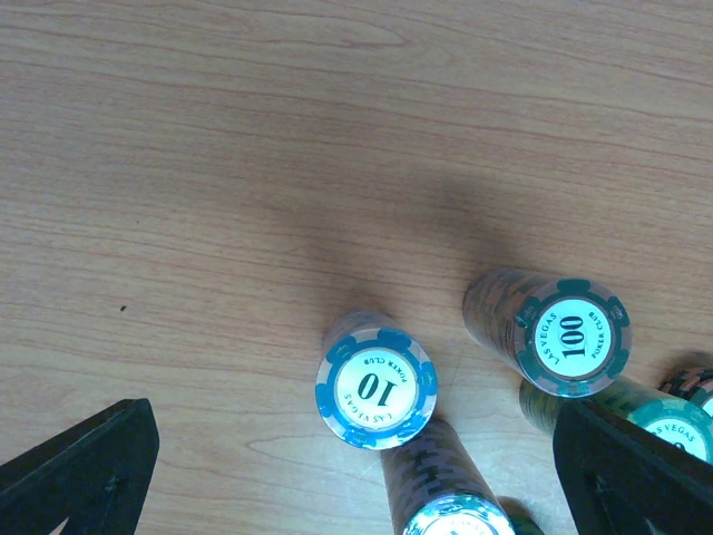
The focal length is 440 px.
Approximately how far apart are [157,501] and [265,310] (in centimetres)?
10.6

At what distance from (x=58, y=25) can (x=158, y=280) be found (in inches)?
5.05

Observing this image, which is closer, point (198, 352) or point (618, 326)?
point (618, 326)

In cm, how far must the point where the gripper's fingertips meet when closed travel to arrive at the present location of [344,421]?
4.8

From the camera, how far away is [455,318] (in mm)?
210

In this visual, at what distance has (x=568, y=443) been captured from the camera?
9.0 centimetres

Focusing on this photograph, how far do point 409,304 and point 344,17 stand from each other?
0.140 meters

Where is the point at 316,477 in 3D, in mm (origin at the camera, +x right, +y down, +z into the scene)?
(-17, 100, 209)

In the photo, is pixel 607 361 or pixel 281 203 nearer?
pixel 607 361

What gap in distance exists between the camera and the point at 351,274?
208 millimetres

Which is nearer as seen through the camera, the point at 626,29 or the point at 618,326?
the point at 618,326

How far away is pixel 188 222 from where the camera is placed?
0.674ft

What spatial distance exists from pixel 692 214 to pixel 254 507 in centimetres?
25.7

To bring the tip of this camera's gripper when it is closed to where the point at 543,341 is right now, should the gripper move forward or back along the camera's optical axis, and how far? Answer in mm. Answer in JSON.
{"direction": "forward", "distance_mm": 47}

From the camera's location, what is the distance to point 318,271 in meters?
0.208

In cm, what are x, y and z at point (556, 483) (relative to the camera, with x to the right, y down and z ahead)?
(10.0, 10.5, 21.2)

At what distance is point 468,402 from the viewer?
211 millimetres

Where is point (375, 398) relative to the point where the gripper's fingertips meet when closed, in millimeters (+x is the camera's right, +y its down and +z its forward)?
(7, 7, 46)

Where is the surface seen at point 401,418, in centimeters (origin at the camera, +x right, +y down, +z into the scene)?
(1.6, 4.8, 14.1)

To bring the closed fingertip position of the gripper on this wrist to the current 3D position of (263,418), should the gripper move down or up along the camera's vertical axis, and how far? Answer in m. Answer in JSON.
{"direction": "down", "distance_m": 0.037}

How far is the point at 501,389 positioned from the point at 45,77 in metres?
0.263

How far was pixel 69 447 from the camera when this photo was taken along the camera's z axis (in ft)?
0.226

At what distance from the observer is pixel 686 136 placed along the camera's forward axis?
0.690 feet

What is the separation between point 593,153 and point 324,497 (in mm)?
212

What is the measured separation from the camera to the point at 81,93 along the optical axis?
0.666 ft
